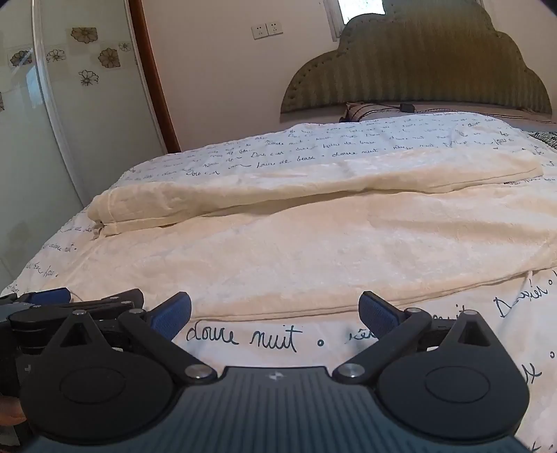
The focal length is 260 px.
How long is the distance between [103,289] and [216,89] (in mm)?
1523

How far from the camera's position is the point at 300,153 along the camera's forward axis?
21.06 inches

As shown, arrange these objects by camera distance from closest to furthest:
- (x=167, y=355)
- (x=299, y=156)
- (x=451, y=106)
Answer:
(x=167, y=355) → (x=299, y=156) → (x=451, y=106)

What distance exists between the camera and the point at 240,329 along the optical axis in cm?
19.3

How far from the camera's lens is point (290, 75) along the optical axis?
1314 millimetres

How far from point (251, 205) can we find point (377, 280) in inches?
7.81

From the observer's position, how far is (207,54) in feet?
4.205

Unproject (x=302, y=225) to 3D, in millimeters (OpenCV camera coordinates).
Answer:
(28, -10, 286)

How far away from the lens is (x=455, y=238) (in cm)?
21.5

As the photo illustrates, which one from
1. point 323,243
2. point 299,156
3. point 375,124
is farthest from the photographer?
point 375,124

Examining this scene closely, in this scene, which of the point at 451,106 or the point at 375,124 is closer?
the point at 375,124

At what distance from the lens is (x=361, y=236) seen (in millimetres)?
254

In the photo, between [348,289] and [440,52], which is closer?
[348,289]

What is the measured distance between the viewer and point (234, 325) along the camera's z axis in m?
0.197

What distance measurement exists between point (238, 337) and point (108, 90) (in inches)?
58.11

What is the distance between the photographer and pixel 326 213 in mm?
294

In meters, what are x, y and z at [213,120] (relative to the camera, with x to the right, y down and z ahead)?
(-0.403, -0.733, 1.521)

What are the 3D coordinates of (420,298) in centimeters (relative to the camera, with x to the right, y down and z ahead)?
(11.3, 5.0, 17.9)

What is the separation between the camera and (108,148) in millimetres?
1062

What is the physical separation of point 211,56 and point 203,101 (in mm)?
305

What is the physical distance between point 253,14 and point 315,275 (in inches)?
63.61

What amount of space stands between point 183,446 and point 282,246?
0.234 m

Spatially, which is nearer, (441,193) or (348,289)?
(348,289)
